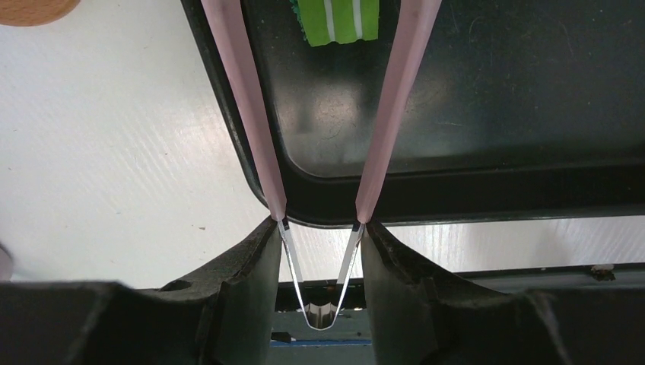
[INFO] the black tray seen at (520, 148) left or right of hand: right
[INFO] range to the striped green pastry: 122 millimeters
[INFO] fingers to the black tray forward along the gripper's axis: 38 millimeters
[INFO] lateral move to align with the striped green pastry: 7 millimeters right
